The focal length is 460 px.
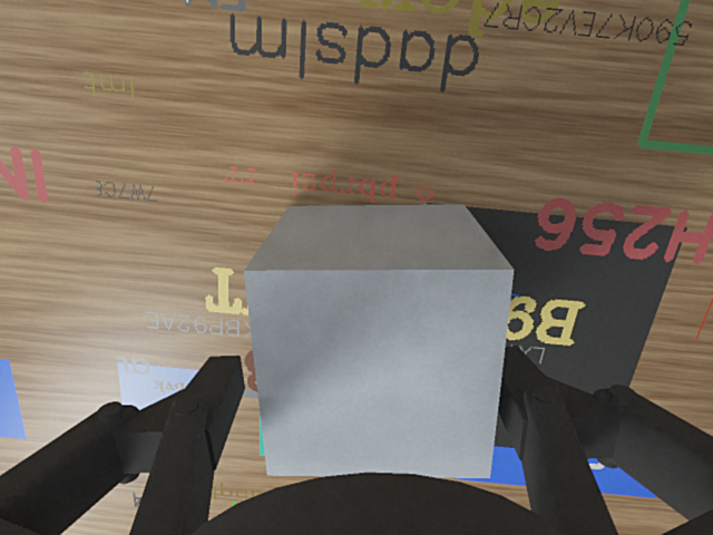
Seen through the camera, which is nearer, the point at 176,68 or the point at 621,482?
the point at 176,68

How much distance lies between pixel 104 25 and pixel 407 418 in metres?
0.117

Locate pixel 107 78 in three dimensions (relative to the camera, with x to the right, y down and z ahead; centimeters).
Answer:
(-6.3, -4.8, 11.8)

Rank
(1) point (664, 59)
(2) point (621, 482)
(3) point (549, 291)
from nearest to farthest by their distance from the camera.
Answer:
(1) point (664, 59), (3) point (549, 291), (2) point (621, 482)

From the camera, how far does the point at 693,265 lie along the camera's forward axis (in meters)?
0.131

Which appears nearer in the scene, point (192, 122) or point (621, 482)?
point (192, 122)

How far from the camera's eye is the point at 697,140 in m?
0.118

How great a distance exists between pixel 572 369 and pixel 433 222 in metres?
0.073

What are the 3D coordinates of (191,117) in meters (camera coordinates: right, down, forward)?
(-0.043, -0.039, 0.120)

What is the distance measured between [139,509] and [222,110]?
0.092m

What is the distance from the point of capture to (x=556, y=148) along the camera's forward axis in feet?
0.394

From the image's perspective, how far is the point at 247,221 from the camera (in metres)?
0.130

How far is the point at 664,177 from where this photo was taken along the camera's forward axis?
12.2cm

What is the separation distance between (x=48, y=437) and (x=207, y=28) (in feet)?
0.478

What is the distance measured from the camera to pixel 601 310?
13.7 cm

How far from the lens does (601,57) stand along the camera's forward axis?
0.112 metres

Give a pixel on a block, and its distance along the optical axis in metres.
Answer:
(379, 340), 0.088 metres

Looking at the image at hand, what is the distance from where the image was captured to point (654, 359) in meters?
0.142
